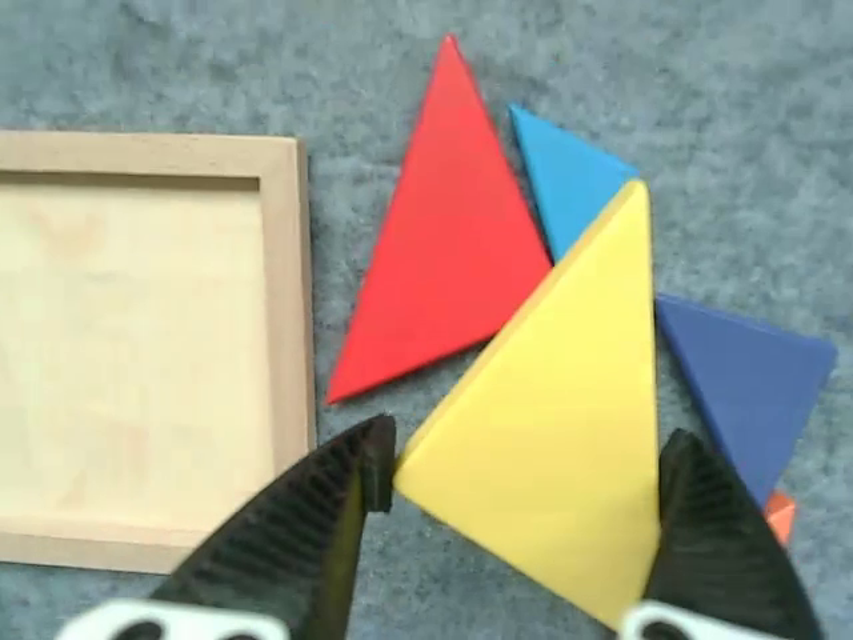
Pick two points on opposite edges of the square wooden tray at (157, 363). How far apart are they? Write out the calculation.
Physical size: about 12.1 cm
Edge pixels: (157, 135), (157, 572)
Size in the image = 572 - 135 = 437 px
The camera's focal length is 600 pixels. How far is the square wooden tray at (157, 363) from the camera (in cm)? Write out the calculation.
Depth = focal length * physical size / size in the image = 600 * 12.1 / 437 = 16.6 cm
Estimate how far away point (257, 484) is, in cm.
17.2
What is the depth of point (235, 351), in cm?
16.3
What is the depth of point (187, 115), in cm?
15.4
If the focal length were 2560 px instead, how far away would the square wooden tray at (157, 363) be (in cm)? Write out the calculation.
Depth = focal length * physical size / size in the image = 2560 * 12.1 / 437 = 70.9 cm
